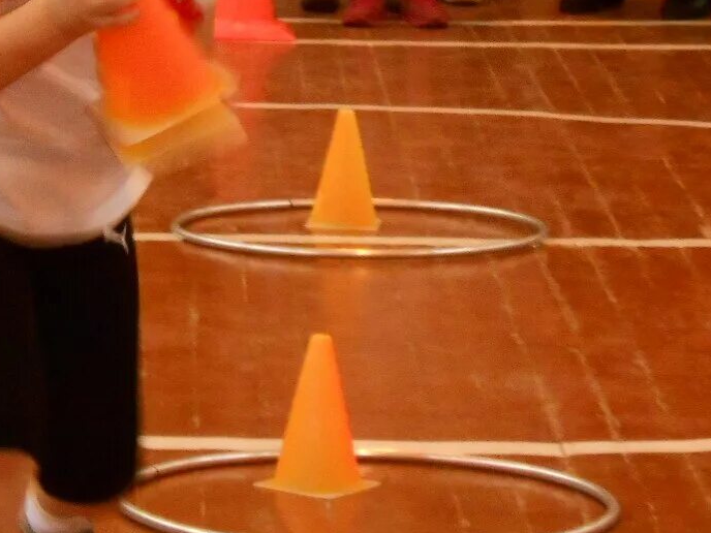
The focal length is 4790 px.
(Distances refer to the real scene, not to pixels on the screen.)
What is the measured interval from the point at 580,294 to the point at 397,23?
5.72 meters

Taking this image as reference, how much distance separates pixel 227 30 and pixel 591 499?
7.35 metres

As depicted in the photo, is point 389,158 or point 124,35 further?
point 389,158

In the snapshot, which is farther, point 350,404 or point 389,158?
point 389,158

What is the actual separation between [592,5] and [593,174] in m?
4.00

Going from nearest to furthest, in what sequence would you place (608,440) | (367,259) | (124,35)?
(124,35) < (608,440) < (367,259)

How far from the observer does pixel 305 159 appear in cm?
1270

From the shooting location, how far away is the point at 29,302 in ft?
20.8

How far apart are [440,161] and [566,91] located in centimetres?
164

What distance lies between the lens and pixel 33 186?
20.6 ft

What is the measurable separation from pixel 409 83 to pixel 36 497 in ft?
24.4

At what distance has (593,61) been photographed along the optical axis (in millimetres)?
15060

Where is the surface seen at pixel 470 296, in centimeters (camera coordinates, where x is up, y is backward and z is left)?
(-7, -1047, -25)

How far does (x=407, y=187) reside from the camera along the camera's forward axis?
12.2 metres

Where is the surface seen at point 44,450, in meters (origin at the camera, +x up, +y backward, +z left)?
(-0.26, -6.64, 0.43)

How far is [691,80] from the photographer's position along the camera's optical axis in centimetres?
1458

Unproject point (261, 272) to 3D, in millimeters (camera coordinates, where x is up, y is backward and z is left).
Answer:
(-13, -10816, 211)

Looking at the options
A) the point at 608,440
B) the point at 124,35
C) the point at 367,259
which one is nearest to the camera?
the point at 124,35

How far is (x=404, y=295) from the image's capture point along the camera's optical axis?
1052cm

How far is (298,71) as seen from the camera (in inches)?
578

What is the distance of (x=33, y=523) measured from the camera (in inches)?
275

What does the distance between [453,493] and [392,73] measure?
6.39 m

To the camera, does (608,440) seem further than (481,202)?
No
